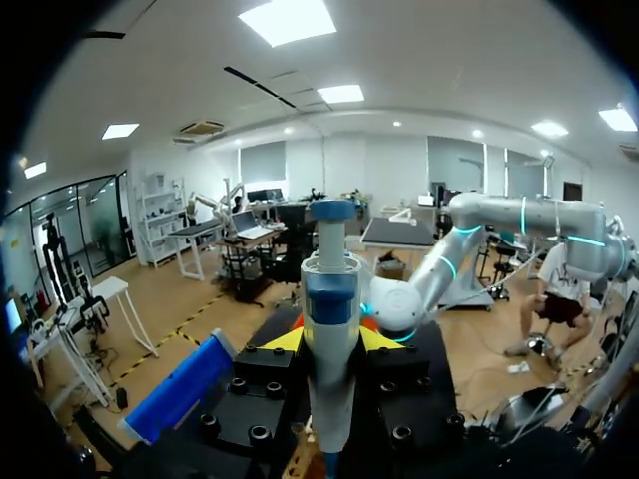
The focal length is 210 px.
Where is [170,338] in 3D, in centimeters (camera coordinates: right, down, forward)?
(-159.1, 88.9, 153.2)

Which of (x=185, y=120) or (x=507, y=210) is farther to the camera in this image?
(x=185, y=120)

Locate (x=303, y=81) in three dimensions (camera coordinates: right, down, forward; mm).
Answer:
(-332, -2086, 1999)

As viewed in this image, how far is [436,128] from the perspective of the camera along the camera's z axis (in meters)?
3.59

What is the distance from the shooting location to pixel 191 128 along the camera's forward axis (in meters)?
2.78

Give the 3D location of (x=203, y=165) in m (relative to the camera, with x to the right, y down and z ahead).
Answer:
(-3.355, -2.245, 4.574)

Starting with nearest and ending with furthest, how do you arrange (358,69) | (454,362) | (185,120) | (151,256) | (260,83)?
(454,362) → (358,69) → (260,83) → (185,120) → (151,256)

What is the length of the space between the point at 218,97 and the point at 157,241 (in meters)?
3.11

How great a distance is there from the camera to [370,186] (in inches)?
196.06

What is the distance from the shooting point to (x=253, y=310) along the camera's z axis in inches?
83.30

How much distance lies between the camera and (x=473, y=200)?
47.7 centimetres

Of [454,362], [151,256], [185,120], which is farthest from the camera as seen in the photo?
[151,256]

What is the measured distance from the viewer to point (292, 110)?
10.165 feet

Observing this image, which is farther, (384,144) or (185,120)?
(384,144)

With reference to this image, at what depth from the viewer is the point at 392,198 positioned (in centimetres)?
494.1

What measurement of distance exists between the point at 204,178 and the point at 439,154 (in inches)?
239.86

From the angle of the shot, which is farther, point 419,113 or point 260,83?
point 419,113

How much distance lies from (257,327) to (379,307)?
1809mm

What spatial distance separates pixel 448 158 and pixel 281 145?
4.44m

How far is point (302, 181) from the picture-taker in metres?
5.42

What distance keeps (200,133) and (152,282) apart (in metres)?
2.98

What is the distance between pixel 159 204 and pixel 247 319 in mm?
3660

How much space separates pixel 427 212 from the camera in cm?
476.3
